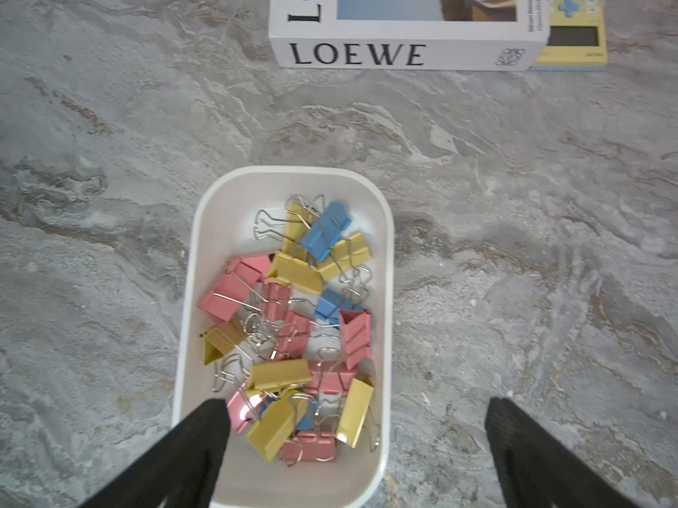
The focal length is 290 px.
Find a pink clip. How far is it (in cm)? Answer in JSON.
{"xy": [318, 447], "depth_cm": 24.9}
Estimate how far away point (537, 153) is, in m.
0.30
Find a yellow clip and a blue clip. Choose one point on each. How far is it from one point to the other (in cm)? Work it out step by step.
Yellow clip: at (329, 269), depth ≈ 27.6 cm
Blue clip: at (323, 236), depth ≈ 27.6 cm
Difference in the image plane ≈ 3.1 cm
Depth difference = 27.6 - 27.6 = 0.0 cm
Total distance = √(difference in the image plane² + depth difference²) = √(3.1² + 0.0²) = 3.1 cm
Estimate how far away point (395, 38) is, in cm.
28.0
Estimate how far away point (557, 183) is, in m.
0.30
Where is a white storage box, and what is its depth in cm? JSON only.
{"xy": [255, 484], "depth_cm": 23.0}
